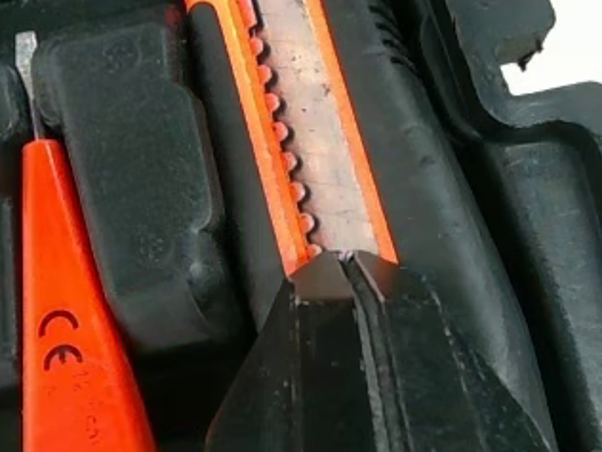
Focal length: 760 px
I'd like the distance from the camera to the surface at <229, 224>.
[1] 4.3 in
[2] 0.7 in
[3] 2.3 in
[4] 1.3 in
[1]
What's the distance from my viewpoint to the surface at <380, 252>?
[1] 2.7 in
[2] 4.0 in
[2]
Does the gap between the lens and the surface at <153, 121> exceed 2 in?
[1] No
[2] Yes
[2]
Camera distance of the surface at <260, 123>?
[1] 7.1 in
[2] 4.4 in
[2]
Let me know the depth of the surface at <389, 218>.
[1] 4.0 in
[2] 2.2 in
[3] 1.2 in
[4] 0.7 in
[1]
I want to know how far the surface at <212, 157> is from the camera.
[1] 4.3 in
[2] 2.8 in
[1]
How far is the surface at <322, 54> from where the picture was taken?
[1] 14.4 in
[2] 7.8 in
[3] 4.3 in
[3]
